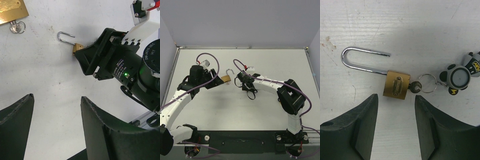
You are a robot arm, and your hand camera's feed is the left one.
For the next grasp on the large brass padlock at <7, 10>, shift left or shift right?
left

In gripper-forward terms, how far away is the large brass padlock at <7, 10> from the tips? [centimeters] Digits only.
17

